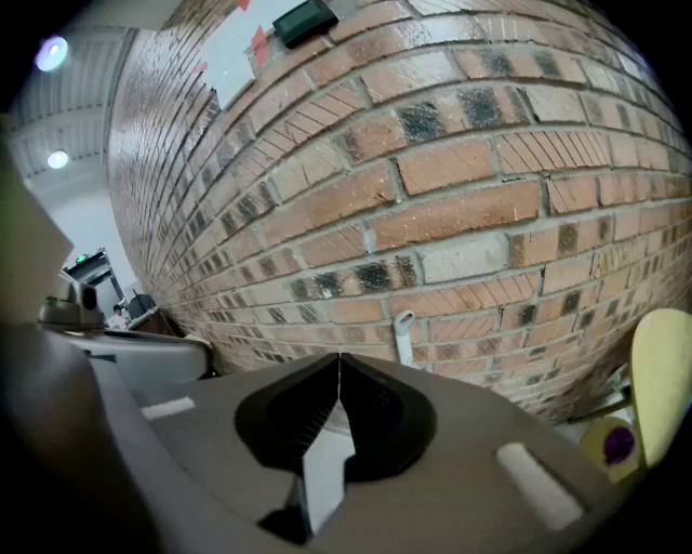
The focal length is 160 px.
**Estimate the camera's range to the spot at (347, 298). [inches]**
The depth is 10.9 inches.

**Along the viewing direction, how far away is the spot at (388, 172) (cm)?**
About 17.3 centimeters.

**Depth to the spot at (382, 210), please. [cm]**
It's 19.7 centimeters away.

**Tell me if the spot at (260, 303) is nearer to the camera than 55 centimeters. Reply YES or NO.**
YES

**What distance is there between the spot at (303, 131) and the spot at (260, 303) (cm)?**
~36.7 centimeters

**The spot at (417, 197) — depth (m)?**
Roughly 0.175 meters.

